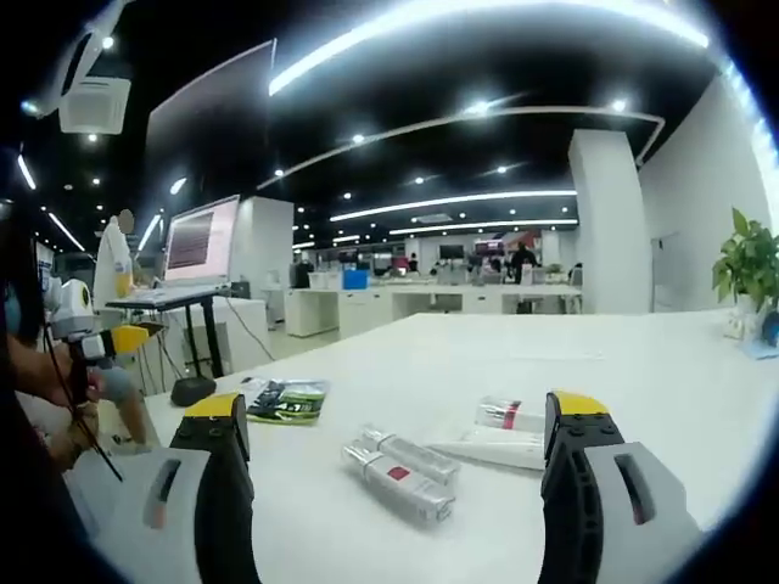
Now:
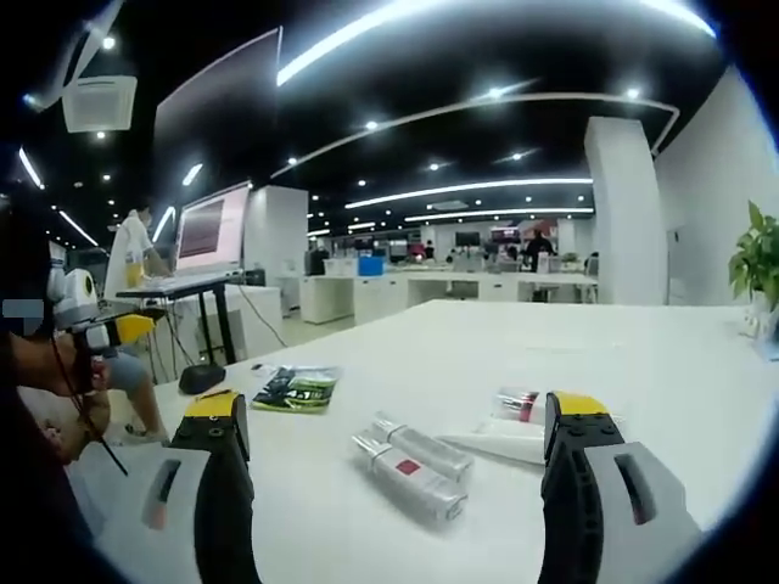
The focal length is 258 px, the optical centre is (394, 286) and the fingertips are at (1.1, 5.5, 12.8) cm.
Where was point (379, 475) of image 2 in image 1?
[371, 481]
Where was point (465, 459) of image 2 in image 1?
[452, 465]
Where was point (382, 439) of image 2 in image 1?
[372, 448]
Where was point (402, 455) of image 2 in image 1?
[392, 462]
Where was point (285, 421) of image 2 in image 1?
[277, 433]
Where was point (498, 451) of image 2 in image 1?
[483, 456]
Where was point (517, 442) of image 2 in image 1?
[502, 448]
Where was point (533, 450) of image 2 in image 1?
[518, 455]
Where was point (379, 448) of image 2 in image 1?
[369, 456]
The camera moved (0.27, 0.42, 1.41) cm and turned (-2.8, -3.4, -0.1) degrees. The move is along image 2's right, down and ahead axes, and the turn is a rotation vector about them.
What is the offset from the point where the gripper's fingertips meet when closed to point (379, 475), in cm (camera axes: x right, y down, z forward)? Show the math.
Match in image 1: (371, 481)
Lens distortion: too large to triangulate
Depth by eye ≈ 17.3 cm
Right of the camera ≈ -1.3 cm
Down from the camera ≈ 15.8 cm
Offset = (right, down, depth) - fingertips = (-1.3, 15.8, 17.3) - (1.1, 5.5, 12.8) = (-2.4, 10.3, 4.5) cm
Between the fingers? no
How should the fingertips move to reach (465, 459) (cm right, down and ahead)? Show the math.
Match in image 1: (452, 465)
Lens distortion: too large to triangulate
Depth by eye ≈ 17.2 cm
Right of the camera ≈ 5.8 cm
Down from the camera ≈ 14.3 cm
Offset = (right, down, depth) - fingertips = (5.8, 14.3, 17.2) - (1.1, 5.5, 12.8) = (4.7, 8.8, 4.4) cm
Between the fingers? no
